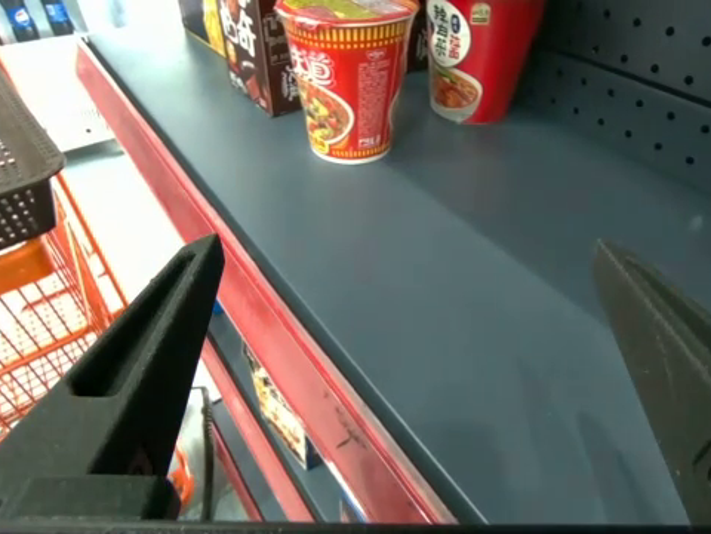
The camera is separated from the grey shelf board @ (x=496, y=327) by 268 millimetres.
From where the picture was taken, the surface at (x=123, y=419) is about 75 millimetres away.
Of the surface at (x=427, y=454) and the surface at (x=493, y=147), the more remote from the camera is the surface at (x=493, y=147).
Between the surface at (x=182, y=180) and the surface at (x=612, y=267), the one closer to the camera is the surface at (x=612, y=267).
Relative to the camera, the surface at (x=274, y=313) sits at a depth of 291 millimetres.
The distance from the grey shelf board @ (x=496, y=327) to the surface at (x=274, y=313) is 130 millimetres.
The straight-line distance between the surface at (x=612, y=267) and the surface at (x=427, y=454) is 143 millimetres.
